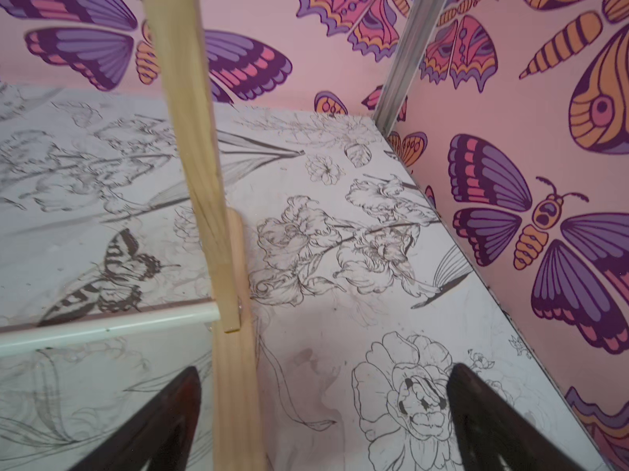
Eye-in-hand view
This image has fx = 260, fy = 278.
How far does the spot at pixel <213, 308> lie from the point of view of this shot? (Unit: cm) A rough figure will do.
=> 20 centimetres or so.
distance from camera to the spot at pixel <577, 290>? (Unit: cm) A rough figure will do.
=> That's 25 centimetres.
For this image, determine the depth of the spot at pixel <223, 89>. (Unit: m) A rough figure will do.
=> Looks like 0.44 metres.
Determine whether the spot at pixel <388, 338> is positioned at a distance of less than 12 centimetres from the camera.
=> No.
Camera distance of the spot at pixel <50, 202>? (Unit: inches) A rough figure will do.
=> Approximately 10 inches.
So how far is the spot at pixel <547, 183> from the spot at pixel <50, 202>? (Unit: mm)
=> They're about 491 millimetres apart.
